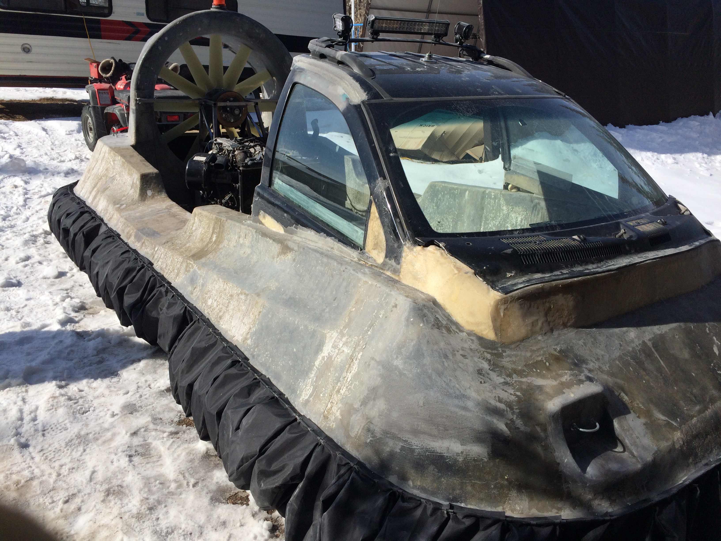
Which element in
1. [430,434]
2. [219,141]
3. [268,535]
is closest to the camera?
[430,434]

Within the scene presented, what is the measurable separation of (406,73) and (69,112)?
9.58 m

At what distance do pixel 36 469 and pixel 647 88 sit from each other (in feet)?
36.7

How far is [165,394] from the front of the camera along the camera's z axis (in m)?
3.08

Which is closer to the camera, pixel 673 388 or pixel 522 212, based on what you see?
pixel 673 388

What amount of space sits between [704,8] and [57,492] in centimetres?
1267

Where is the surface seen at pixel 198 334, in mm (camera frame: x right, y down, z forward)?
(-718, 284, 2717)

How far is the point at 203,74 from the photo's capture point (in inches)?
193

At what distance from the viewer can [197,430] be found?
248 cm

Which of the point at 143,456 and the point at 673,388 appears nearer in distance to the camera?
the point at 673,388

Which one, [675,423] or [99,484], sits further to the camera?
[99,484]

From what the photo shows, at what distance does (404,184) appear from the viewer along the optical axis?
7.16ft

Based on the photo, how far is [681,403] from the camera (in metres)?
1.86

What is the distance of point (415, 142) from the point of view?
2.39 m

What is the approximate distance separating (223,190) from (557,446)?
293 centimetres

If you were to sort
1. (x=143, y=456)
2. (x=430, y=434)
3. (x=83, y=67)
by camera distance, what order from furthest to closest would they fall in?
(x=83, y=67)
(x=143, y=456)
(x=430, y=434)

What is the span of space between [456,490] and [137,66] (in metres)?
3.88

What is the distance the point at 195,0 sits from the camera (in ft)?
35.8

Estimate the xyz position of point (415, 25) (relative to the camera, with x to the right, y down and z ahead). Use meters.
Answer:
(0.27, -1.19, 2.99)

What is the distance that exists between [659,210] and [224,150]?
271cm

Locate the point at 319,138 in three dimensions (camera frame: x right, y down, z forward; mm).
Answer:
(-181, -574, 2674)

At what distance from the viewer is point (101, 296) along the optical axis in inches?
150

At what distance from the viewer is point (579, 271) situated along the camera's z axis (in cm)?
200
